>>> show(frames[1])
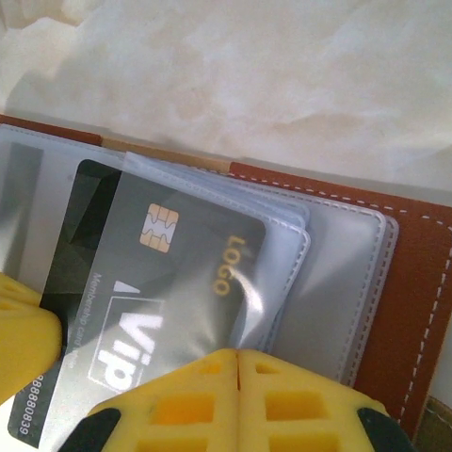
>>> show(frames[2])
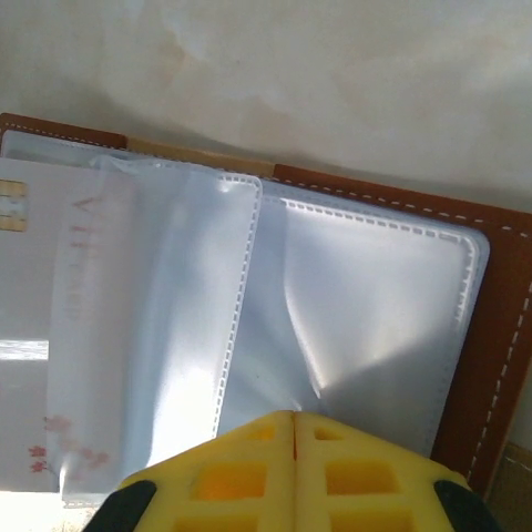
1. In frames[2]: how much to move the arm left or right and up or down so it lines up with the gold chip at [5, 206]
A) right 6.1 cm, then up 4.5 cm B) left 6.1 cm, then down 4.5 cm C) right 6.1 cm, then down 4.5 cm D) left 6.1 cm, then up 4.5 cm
D)
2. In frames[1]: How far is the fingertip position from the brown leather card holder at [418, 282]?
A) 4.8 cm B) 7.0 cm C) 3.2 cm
A)
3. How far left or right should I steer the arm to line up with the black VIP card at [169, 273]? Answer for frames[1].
Left 1.8 cm.
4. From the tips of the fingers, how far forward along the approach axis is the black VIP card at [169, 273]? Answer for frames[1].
1.3 cm.
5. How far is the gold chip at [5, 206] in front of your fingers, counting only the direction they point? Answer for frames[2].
2.0 cm.
